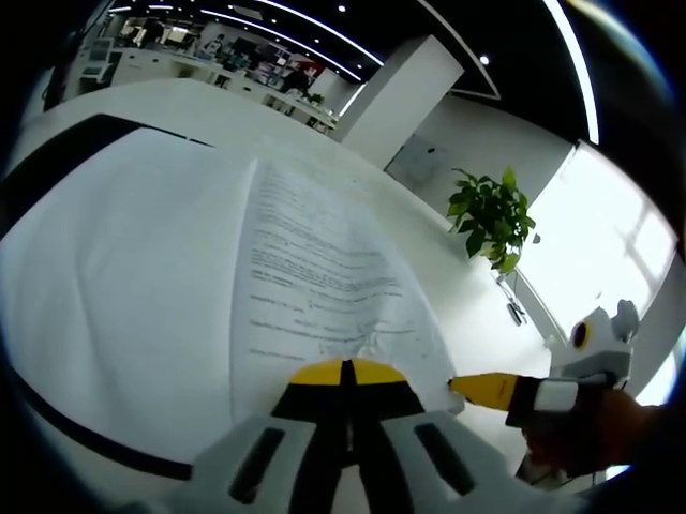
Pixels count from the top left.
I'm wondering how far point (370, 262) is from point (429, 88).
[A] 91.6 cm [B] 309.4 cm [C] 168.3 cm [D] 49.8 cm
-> B
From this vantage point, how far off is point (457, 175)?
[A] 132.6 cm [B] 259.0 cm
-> B
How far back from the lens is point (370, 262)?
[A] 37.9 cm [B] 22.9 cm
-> B
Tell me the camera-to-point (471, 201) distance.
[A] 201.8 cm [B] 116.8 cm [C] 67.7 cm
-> C
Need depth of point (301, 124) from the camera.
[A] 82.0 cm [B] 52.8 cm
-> A
